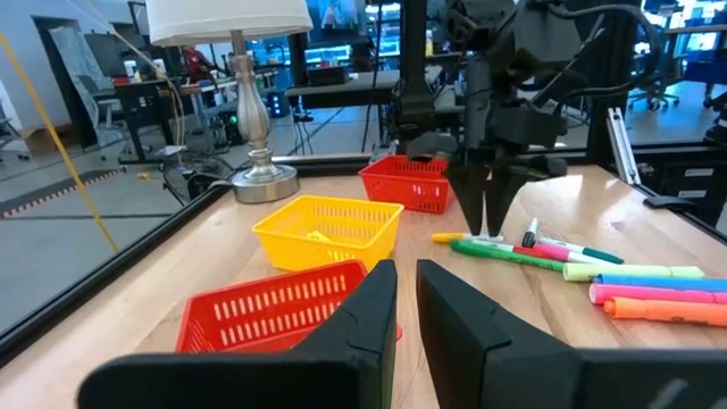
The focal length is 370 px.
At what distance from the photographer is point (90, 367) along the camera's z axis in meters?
0.330

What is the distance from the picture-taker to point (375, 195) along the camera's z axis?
24.03 inches

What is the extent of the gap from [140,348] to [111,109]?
4.983 meters

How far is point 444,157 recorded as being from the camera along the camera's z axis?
380 millimetres

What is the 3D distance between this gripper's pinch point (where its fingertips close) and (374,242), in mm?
274

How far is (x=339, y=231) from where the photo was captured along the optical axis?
50.7 centimetres

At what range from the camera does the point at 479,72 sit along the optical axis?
0.408 metres

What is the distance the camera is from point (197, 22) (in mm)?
504

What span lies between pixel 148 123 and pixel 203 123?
0.570 metres

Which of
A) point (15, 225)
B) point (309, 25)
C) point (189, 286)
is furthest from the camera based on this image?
point (15, 225)

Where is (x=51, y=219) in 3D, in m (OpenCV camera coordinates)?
(-2.735, 0.099, 3.160)

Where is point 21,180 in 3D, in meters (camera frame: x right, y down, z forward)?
(-4.166, -0.342, 4.390)

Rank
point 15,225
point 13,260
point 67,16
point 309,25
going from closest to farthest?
point 309,25 < point 13,260 < point 15,225 < point 67,16

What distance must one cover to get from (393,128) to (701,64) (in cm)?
528.9

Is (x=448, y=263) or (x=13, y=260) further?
(x=13, y=260)

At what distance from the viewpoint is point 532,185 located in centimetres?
64.6

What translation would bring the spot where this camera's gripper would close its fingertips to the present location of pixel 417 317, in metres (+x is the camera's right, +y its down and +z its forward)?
(0.039, 0.087, 0.246)

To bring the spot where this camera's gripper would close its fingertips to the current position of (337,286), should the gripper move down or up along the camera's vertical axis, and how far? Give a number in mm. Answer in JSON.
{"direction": "down", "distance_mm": 55}

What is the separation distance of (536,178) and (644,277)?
14.2 centimetres

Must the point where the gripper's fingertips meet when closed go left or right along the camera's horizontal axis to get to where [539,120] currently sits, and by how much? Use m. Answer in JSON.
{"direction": "right", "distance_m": 0.155}

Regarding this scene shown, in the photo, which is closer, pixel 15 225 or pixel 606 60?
pixel 606 60

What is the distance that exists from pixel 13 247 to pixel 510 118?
3633 mm

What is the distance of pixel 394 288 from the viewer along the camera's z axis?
0.087 metres

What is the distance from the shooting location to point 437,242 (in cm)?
48.7

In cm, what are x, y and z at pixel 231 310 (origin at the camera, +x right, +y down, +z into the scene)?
(-12.0, 9.1, 32.5)

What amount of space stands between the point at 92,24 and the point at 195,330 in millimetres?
5904
